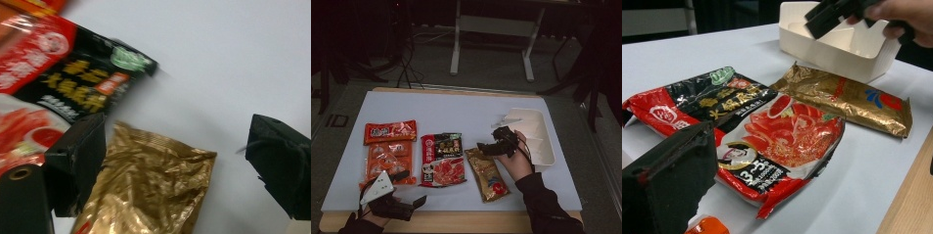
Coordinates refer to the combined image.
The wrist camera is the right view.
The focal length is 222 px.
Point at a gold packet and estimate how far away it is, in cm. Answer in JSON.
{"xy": [842, 99], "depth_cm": 30.5}
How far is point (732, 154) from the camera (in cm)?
18.3
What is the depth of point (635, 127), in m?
0.23
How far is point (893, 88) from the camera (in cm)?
41.0
